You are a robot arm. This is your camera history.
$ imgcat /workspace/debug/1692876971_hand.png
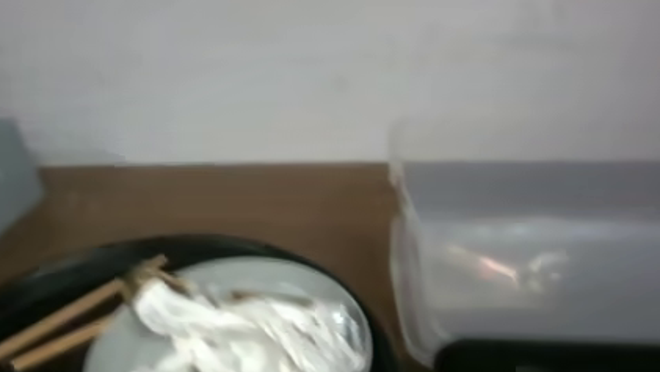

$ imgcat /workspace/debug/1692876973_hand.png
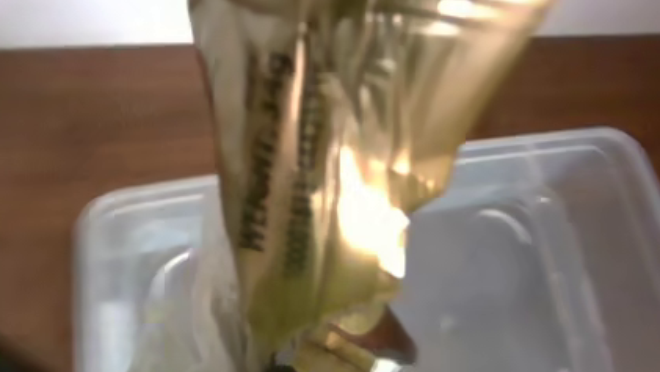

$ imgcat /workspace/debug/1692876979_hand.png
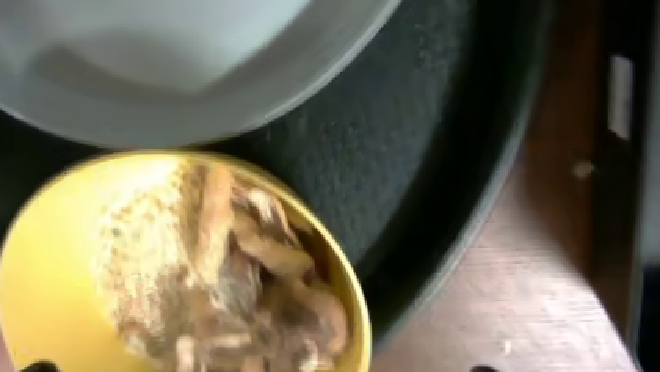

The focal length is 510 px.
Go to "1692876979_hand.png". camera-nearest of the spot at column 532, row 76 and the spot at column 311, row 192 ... The spot at column 532, row 76
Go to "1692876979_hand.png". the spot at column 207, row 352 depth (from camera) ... 7.1 inches
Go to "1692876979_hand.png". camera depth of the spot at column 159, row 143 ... 6.4 inches
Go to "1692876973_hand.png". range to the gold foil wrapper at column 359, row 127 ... 2.5 inches
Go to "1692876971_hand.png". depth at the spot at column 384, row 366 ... 12.4 inches
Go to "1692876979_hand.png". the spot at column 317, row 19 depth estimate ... 6.6 inches
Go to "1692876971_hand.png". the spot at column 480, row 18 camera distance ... 21.8 inches
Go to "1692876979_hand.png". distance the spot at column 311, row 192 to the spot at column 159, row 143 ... 2.2 inches
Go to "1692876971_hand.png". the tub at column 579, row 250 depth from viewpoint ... 17.4 inches
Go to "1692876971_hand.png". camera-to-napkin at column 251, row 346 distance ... 12.7 inches
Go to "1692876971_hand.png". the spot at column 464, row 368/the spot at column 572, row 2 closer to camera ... The spot at column 464, row 368
